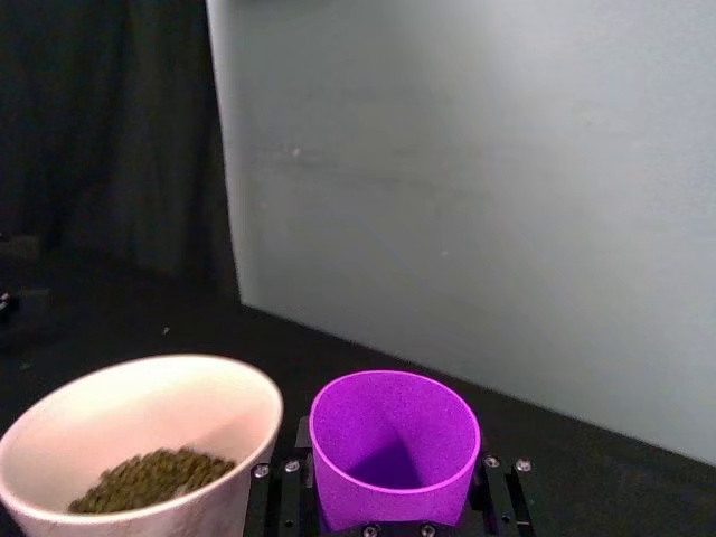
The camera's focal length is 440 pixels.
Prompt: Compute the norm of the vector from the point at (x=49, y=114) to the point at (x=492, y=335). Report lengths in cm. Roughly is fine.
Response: 85 cm

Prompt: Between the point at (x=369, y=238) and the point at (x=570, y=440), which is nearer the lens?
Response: the point at (x=570, y=440)

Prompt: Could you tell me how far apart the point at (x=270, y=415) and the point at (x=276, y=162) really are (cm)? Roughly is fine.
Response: 71 cm

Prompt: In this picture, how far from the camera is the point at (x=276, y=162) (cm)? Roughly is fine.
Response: 89 cm

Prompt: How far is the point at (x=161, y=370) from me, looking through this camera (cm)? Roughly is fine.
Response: 29 cm

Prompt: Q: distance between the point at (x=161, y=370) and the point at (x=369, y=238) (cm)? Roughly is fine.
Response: 56 cm

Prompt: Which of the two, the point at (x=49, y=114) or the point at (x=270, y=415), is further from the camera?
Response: the point at (x=49, y=114)

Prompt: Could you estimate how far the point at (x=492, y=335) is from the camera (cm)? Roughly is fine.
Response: 73 cm

